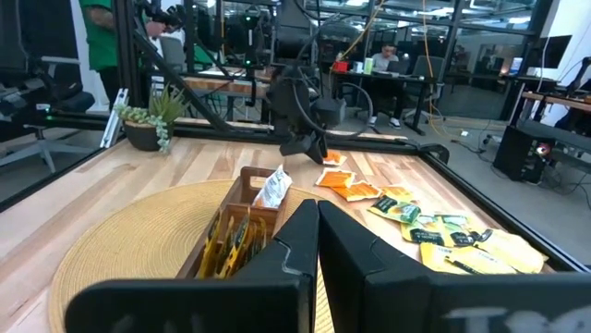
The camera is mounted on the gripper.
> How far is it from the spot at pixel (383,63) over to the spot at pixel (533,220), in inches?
93.5 inches
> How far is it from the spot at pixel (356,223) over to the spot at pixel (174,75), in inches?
28.0 inches
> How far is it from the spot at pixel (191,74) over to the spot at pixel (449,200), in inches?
63.8 inches
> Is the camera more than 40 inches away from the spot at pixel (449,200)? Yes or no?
no
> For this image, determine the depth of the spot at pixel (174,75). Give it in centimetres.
69.2 centimetres
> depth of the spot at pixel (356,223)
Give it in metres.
0.084 metres
